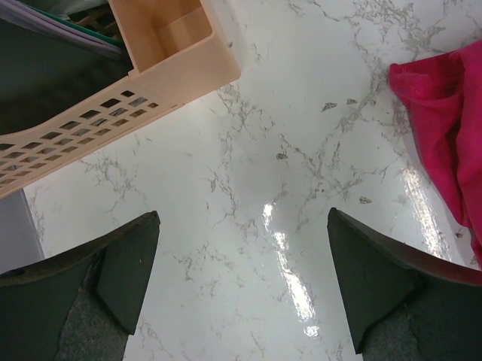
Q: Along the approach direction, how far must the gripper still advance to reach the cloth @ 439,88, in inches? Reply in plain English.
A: Looking down the gripper's axis, the fingertips are behind the cloth @ 439,88 by 4.9 in.
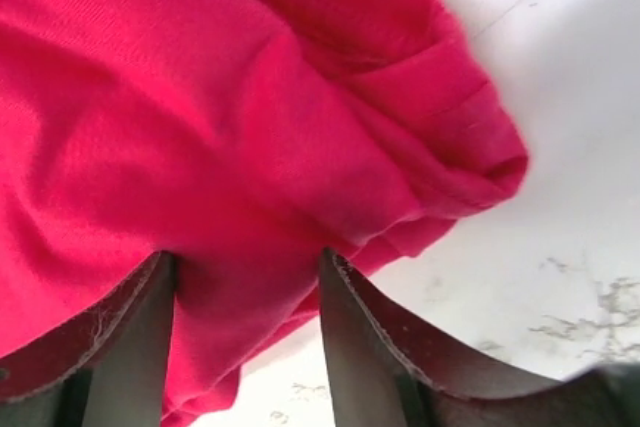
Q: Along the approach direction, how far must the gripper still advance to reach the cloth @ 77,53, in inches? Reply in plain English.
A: Looking down the gripper's axis, the fingertips are behind the cloth @ 77,53 by 1.2 in.
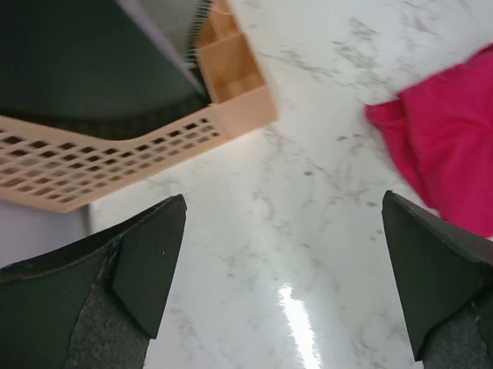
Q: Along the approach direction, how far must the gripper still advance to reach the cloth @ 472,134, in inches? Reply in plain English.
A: Looking down the gripper's axis, the fingertips are behind the cloth @ 472,134 by 7.6 in.
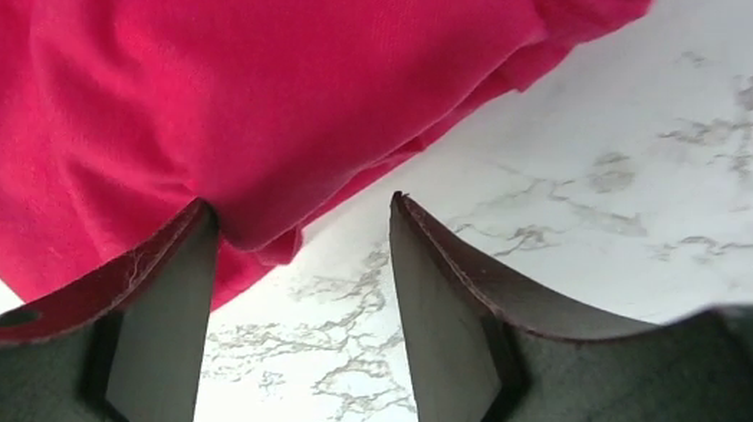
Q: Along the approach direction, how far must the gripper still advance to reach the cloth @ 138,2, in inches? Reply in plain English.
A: Looking down the gripper's axis, the fingertips are behind the cloth @ 138,2 by 1.0 in.
